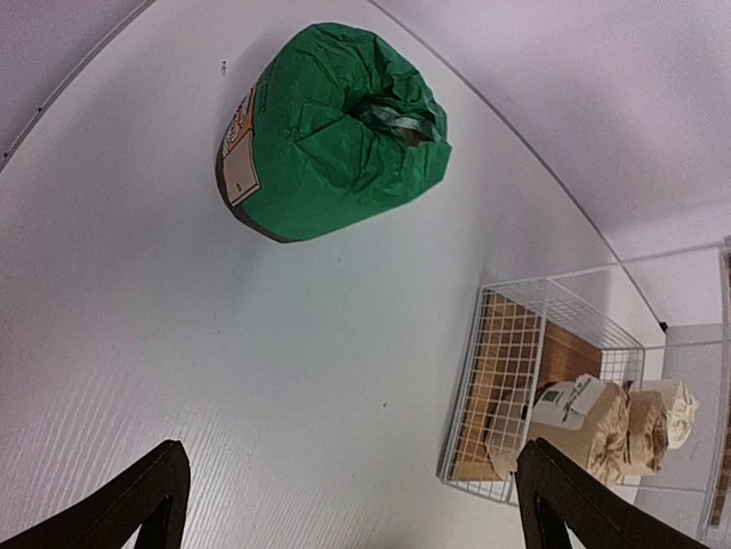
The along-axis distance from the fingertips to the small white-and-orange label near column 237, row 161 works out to 16 cm.
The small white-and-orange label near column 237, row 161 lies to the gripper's left.
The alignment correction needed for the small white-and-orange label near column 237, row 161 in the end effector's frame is 7 cm left and 5 cm up.
